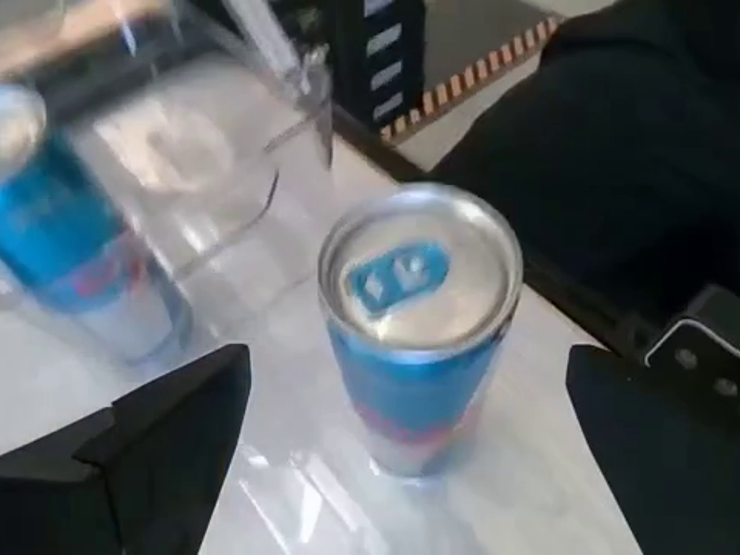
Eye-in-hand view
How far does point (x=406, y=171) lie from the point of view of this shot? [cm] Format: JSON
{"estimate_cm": 33.5}

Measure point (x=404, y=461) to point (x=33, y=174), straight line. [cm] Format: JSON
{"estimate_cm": 16.8}

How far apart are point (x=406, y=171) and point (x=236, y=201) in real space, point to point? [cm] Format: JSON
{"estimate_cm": 11.5}

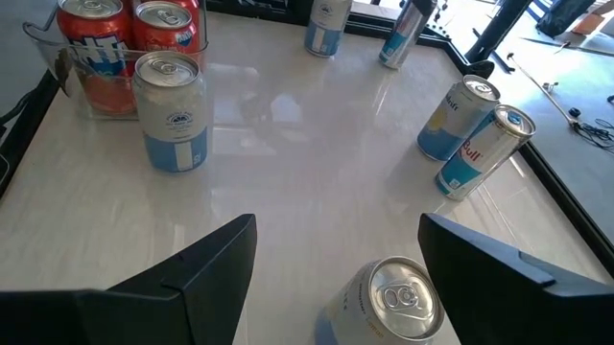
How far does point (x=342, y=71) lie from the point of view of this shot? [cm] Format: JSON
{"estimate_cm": 58.4}

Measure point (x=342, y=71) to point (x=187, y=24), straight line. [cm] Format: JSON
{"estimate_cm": 31.7}

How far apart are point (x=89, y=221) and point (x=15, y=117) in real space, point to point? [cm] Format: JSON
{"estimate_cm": 16.7}

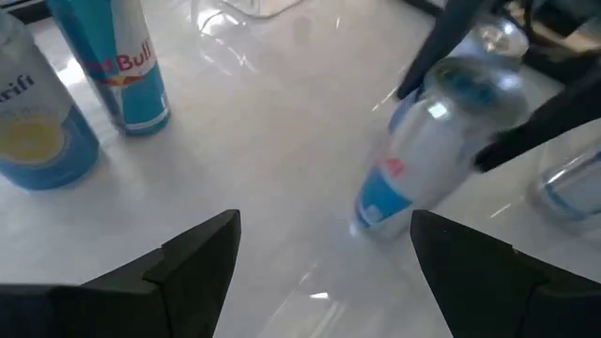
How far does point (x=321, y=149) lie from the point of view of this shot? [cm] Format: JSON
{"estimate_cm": 29.9}

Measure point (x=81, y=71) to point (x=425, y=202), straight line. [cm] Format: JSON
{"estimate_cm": 34.7}

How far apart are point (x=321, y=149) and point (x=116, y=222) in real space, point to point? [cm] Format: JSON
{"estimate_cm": 18.5}

